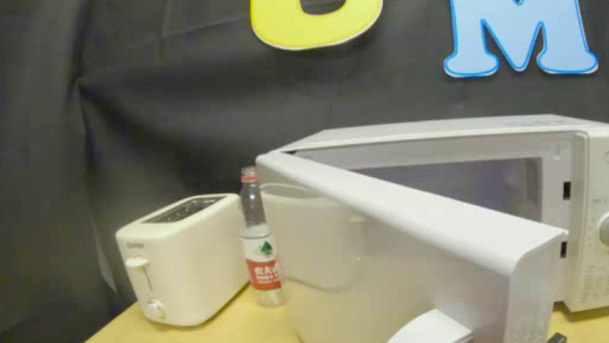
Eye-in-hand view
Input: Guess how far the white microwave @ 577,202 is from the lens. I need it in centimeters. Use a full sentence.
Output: The camera sees the white microwave @ 577,202 at a depth of 35.6 centimeters.
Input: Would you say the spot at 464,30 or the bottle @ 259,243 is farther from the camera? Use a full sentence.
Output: Between the spot at 464,30 and the bottle @ 259,243, the object deeper in the scene is the spot at 464,30.
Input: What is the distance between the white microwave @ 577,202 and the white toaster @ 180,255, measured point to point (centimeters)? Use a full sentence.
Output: The segment joining the white microwave @ 577,202 and the white toaster @ 180,255 has a length of 55.0 centimeters.
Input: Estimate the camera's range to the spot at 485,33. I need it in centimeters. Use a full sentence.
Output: The z-distance from the camera to the spot at 485,33 is 72.6 centimeters.
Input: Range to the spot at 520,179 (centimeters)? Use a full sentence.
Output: The range from the camera to the spot at 520,179 is 44.5 centimeters.
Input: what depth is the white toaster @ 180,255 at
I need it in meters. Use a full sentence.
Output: Looking through the camera, the white toaster @ 180,255 is about 0.537 meters away.
